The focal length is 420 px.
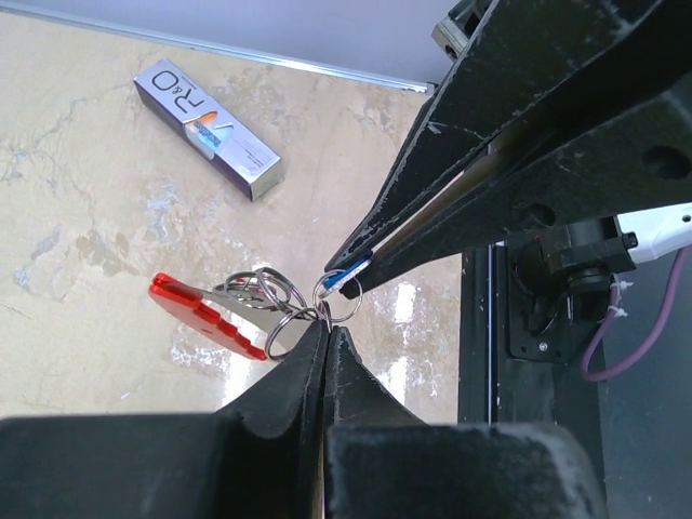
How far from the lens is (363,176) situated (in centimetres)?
51.0

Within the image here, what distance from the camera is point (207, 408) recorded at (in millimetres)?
399

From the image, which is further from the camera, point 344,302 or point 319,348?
point 344,302

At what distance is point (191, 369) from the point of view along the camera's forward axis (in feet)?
1.34

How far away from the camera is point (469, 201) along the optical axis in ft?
0.36

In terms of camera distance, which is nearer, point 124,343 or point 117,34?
point 124,343

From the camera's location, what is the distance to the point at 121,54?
0.52m

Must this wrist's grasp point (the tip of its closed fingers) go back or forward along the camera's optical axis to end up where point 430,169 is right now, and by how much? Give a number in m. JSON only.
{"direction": "back", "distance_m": 0.035}

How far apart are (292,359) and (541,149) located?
0.08m

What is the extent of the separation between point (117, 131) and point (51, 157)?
0.07m

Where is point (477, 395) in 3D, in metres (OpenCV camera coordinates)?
(0.130, 0.139, 0.440)

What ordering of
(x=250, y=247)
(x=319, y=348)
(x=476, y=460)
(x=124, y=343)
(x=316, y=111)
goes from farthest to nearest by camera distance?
(x=316, y=111)
(x=250, y=247)
(x=124, y=343)
(x=319, y=348)
(x=476, y=460)

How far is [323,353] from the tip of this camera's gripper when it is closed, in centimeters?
3.3

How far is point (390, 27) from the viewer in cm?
53.4

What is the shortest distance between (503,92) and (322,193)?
414 millimetres

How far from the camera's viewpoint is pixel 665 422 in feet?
1.47

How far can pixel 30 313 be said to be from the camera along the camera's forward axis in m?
0.41

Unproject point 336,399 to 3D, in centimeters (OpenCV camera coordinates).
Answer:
(-0.3, 2.7, 8.4)

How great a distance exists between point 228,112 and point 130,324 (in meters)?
0.25

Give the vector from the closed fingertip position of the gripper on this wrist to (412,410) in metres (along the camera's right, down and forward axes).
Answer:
(0.068, 0.125, 0.277)

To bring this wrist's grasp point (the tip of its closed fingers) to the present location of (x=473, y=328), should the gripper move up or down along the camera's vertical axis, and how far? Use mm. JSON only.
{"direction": "down", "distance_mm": 48}

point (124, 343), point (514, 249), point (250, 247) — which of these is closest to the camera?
point (124, 343)

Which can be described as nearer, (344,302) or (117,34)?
(344,302)

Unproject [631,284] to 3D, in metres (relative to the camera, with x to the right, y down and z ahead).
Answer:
(0.333, 0.026, 0.499)

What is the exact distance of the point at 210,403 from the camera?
400 mm

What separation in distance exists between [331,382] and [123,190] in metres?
0.46

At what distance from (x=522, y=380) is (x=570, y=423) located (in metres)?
0.06
